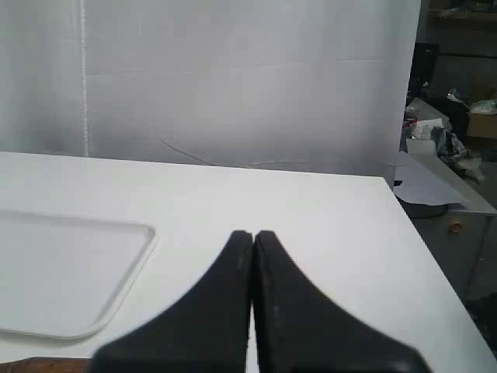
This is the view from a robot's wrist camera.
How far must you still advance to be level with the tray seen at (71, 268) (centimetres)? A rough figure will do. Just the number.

27

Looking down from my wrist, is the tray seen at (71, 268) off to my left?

yep

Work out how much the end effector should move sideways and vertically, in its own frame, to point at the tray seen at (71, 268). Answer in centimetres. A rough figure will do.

left by 20, down by 18

